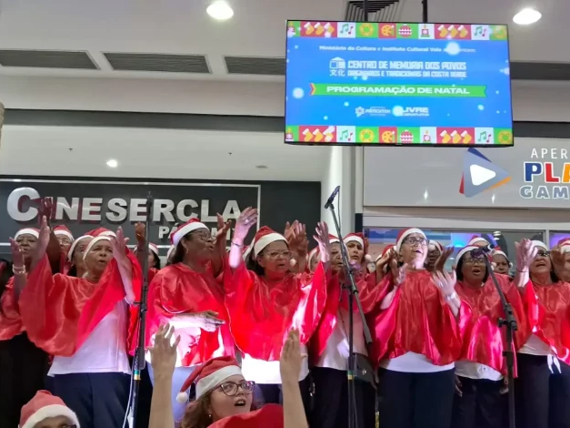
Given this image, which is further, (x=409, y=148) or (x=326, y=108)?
(x=409, y=148)

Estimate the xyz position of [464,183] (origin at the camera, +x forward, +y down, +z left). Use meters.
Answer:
(5.32, -0.30, -1.78)

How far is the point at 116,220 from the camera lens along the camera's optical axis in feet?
26.8

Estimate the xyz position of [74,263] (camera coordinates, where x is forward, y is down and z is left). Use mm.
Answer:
(3237, 292, 1241)

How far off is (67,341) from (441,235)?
12.6ft

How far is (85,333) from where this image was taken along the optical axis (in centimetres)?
284

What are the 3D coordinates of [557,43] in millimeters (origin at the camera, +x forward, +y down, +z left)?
(4639, -1488, -2380)

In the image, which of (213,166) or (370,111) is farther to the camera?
(213,166)

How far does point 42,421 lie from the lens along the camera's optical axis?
5.76 ft

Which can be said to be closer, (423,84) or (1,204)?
(423,84)

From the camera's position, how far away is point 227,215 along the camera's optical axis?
8075 mm

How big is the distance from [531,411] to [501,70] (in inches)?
81.6

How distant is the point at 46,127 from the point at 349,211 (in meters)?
3.27

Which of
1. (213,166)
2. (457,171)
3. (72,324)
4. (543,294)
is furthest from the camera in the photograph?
(213,166)

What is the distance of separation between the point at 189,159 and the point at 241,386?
5653 millimetres

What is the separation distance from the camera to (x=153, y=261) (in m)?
3.73

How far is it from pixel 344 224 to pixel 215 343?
2.78 metres

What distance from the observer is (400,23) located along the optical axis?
10.9 ft

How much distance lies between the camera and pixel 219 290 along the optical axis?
312 cm

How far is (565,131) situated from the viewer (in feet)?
18.0

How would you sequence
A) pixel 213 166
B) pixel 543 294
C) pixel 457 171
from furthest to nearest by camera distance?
pixel 213 166, pixel 457 171, pixel 543 294

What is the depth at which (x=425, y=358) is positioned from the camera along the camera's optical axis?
3030 millimetres

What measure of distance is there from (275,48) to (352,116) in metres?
1.94
